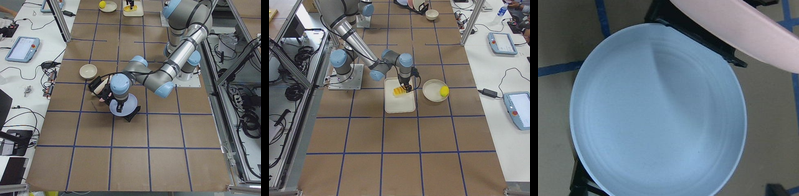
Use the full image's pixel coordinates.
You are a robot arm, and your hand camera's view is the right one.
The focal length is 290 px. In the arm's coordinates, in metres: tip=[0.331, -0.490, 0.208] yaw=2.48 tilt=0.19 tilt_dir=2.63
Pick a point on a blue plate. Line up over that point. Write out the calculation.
Blue plate: pixel (655, 119)
Going straight down, the gripper lands at: (634, 126)
Error right in the image ≈ 0.026 m
Error up in the image ≈ 0.006 m
Image right, in the arm's axes = (cos(yaw), sin(yaw)) = (cos(2.48), sin(2.48)) = (-0.789, 0.614)
Image up, in the arm's axes = (-sin(yaw), cos(yaw)) = (-0.614, -0.789)
Move = error right × image right + error up × image up = 0.026 × (-0.789, 0.614) + 0.006 × (-0.614, -0.789) = (-0.024, 0.011) m
Goal = tip + move = (0.331, -0.490) + (-0.024, 0.011) = (0.307, -0.479) m
Distance to move = √((-0.024)² + 0.011²) = 0.026 m
Already lined up (within 0.02 m)? 0.026 ≥ 0.02, so no
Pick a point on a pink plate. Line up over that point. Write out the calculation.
Pink plate: pixel (731, 13)
Going straight down, the gripper lands at: (634, 126)
Error right in the image ≈ 0.046 m
Error up in the image ≈ 0.103 m
Image right, in the arm's axes = (cos(yaw), sin(yaw)) = (cos(2.48), sin(2.48)) = (-0.789, 0.614)
Image up, in the arm's axes = (-sin(yaw), cos(yaw)) = (-0.614, -0.789)
Move = error right × image right + error up × image up = 0.046 × (-0.789, 0.614) + 0.103 × (-0.614, -0.789) = (-0.100, -0.053) m
Goal = tip + move = (0.331, -0.490) + (-0.100, -0.053) = (0.231, -0.543) m
Distance to move = √((-0.100)² + (-0.053)²) = 0.113 m
Already lined up (within 0.02 m)? 0.113 ≥ 0.02, so no
